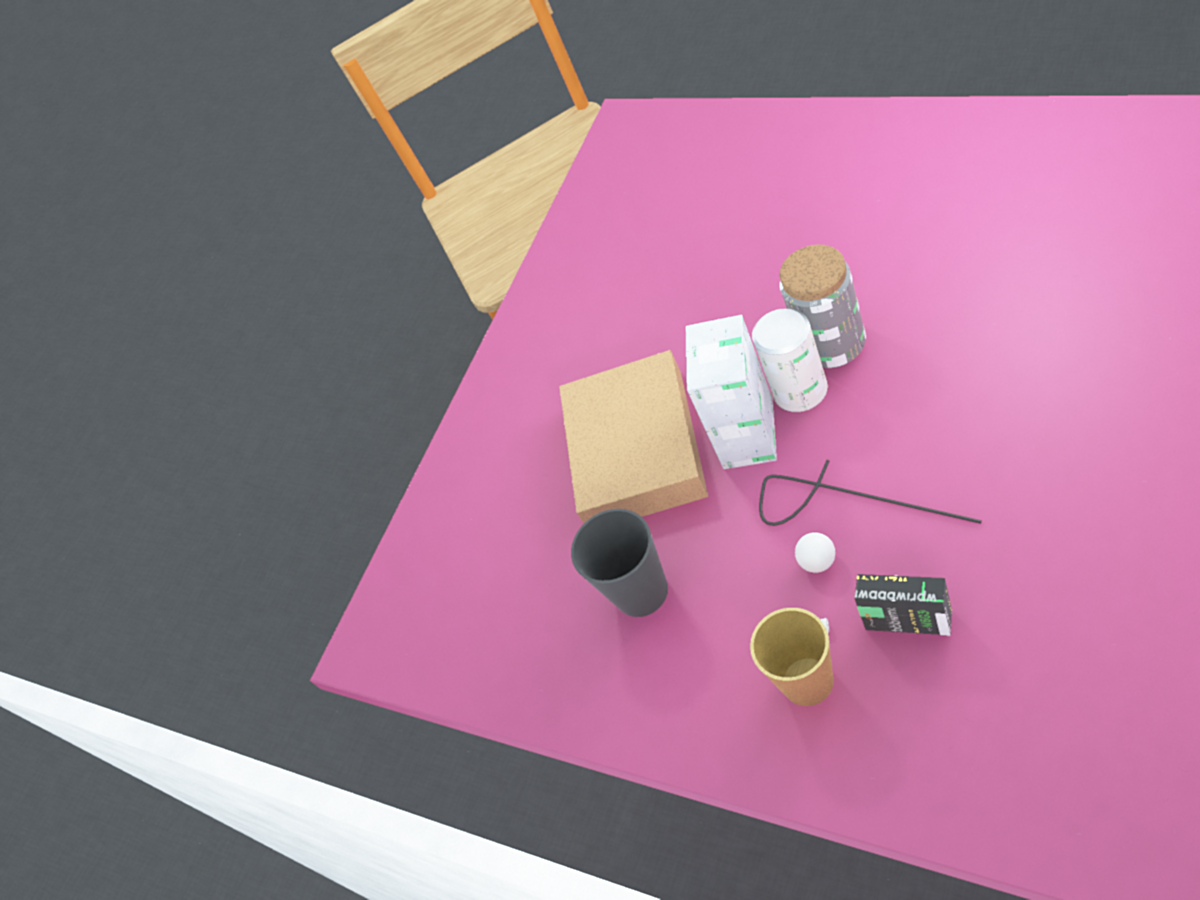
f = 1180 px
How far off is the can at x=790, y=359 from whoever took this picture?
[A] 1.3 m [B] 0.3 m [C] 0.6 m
A
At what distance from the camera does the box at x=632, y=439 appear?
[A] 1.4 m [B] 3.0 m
A
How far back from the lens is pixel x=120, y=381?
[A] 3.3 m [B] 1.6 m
A
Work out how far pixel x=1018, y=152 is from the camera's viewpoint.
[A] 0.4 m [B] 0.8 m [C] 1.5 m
C
